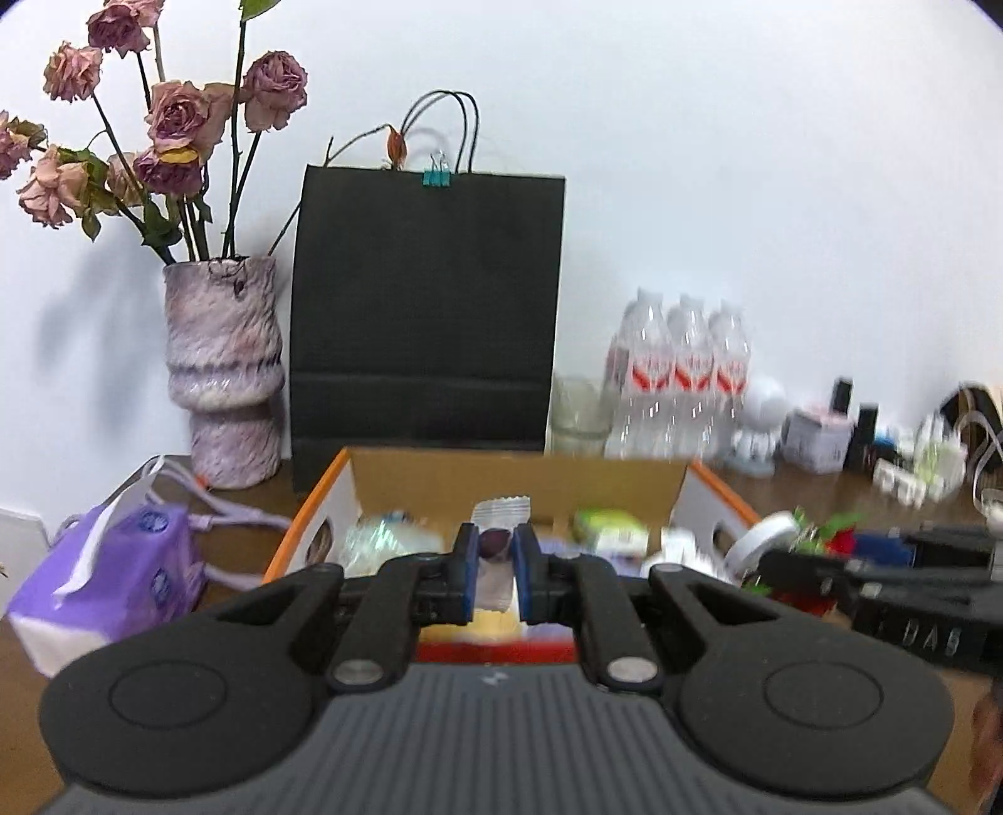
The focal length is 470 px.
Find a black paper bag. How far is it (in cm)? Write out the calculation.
Position in the image: (426, 293)
Edges: (291, 326), (553, 339)
Size in the image = sqrt((553 - 291)**2 + (339 - 326)**2) = 262 px
Actual size ~ 25.2 cm
Distance from the camera = focal length * actual size / size in the image = 470 * 25.2 / 262 = 45.2 cm
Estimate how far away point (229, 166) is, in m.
0.438
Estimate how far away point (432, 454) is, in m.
0.405
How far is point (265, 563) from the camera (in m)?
0.345
